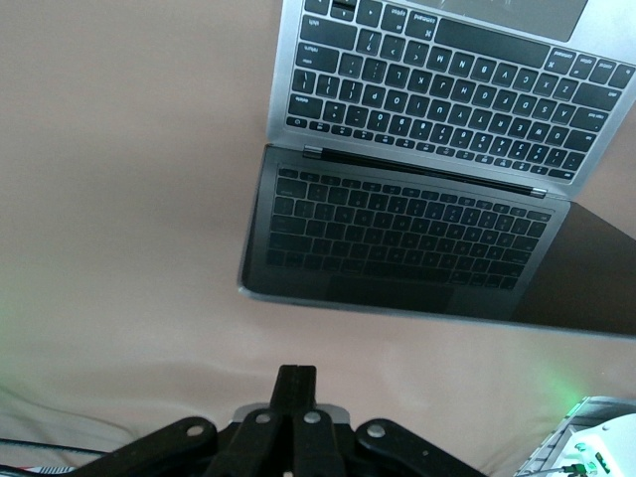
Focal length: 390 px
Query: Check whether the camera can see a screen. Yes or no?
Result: yes
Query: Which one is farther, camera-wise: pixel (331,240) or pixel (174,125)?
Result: Of pixel (331,240) and pixel (174,125), the more distant from the viewpoint is pixel (174,125).
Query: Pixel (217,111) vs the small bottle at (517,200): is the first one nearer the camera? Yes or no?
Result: I can't find the small bottle in this picture.
